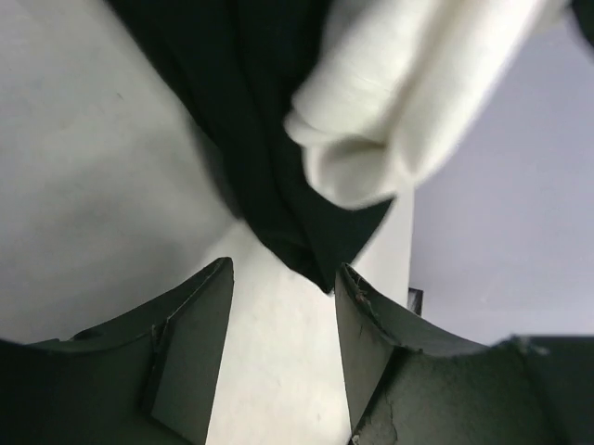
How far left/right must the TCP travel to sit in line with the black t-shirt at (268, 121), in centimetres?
0.5 cm to the left.
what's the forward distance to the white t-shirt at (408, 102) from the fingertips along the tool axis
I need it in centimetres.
2.1 cm.
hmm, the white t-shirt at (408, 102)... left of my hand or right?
Right.
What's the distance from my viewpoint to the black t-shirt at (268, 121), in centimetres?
12.8 cm.
